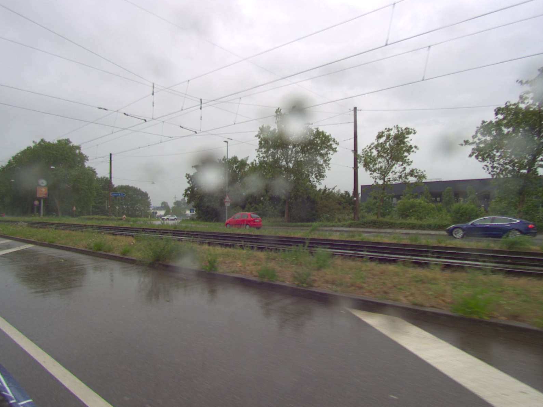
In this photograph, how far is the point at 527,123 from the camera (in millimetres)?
23678

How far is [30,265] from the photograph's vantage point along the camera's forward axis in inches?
377

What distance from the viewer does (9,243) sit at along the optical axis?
650 inches

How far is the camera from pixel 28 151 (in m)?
78.5

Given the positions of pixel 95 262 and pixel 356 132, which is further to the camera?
pixel 356 132

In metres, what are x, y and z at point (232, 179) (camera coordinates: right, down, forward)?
(-6.40, -3.95, 56.59)

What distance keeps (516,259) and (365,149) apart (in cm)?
2184

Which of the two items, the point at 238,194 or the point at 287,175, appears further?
the point at 238,194

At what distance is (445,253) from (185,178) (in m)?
61.8

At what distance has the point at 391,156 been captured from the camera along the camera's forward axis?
3014 cm

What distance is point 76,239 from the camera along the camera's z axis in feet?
44.7

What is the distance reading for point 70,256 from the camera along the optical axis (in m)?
11.2

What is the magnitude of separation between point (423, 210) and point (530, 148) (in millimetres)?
16147

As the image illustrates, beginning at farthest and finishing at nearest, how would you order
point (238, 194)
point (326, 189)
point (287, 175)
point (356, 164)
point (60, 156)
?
point (60, 156) > point (238, 194) > point (326, 189) > point (287, 175) > point (356, 164)

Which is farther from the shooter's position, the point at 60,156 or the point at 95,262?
the point at 60,156

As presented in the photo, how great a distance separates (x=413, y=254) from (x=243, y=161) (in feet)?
177

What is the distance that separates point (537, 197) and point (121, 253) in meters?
32.2

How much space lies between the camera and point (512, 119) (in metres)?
22.8

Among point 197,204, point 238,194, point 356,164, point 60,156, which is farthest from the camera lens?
point 60,156

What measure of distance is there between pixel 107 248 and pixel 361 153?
81.3 feet

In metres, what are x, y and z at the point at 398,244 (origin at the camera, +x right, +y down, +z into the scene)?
(4.99, 1.57, 13.50)

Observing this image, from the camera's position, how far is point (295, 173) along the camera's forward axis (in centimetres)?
3687

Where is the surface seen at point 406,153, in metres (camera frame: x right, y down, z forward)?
(12.29, -4.37, 31.15)
